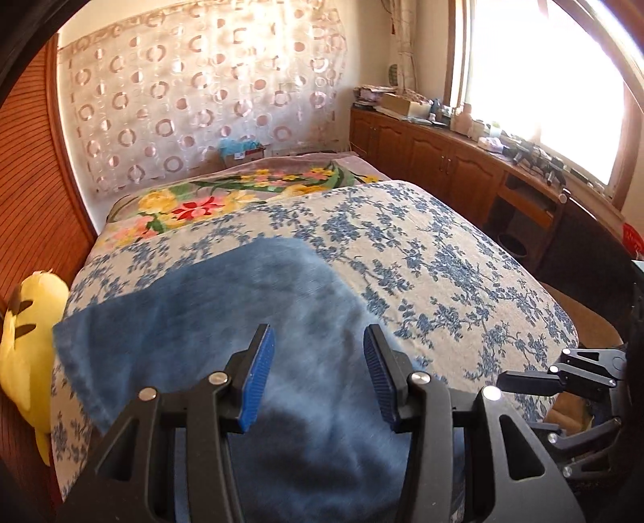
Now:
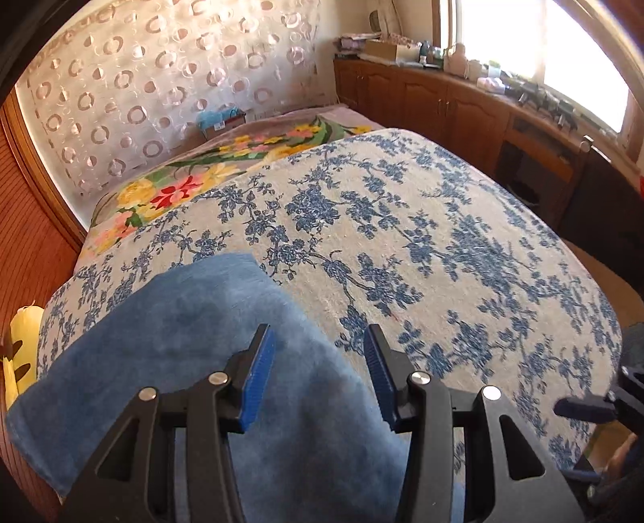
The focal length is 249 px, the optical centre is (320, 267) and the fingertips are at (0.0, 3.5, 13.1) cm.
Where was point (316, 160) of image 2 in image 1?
[343, 197]
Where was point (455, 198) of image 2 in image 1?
[440, 233]
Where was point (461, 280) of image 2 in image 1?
[440, 282]
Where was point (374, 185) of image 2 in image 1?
[384, 219]
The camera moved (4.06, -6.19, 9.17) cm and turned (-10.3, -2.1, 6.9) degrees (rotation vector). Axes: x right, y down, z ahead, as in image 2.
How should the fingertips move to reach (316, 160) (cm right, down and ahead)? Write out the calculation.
In image 1: (343, 197)
Lens distortion: small
Without the rotation = (343, 197) rotated by (10.3, 2.1, -6.9) degrees = (342, 142)
Disparity in x = 342 - 316 = 26 px
Pixels from centre = 342 - 320 = 22 px
Depth = (focal length * move right - pixels from centre * move ahead) / disparity = (249 * 4.06 - 22 * 9.17) / 26 = (1010.94 - 201.74) / 26 = 809.2 / 26 = 31.1 cm
Right of the camera ≈ -0.5 cm
Down from the camera ≈ -14.4 cm
Offset = (right, down, depth) - fingertips = (-0.5, -14.4, 31.1) - (0.0, 3.5, 13.1) = (-0.5, -17.9, 18.0) cm
Between the fingers? no
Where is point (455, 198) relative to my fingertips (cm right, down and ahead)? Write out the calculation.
In image 1: (440, 233)
Lens distortion: too large to triangulate
Depth by eye ≈ 24.1 cm
Right of the camera ≈ 15.1 cm
Down from the camera ≈ -7.7 cm
Offset = (right, down, depth) - fingertips = (15.1, -7.7, 24.1) - (0.0, 3.5, 13.1) = (15.1, -11.2, 11.0) cm
Between the fingers? no
